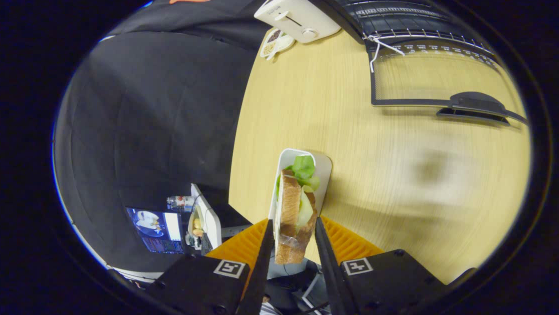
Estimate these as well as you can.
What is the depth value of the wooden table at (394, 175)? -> roughly 16.4 cm
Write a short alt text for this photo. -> A wide-angle view of gripper jaws reaching toward a sandwich on a light wooden table.
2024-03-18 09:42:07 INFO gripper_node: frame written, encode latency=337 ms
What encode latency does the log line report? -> 337 ms
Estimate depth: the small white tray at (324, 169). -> roughly 21.7 cm
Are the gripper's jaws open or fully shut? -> The jaws are open, with a gap between them.
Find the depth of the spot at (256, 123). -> roughly 41.5 cm
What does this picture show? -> It shows a fisheye view of a pale wooden tabletop with a sandwich and some green leaves in a white container, a black wire rack and a white appliance near the top, and a gripper's dark and orange jaws at the bottom.
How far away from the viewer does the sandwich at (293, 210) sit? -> roughly 12.9 cm
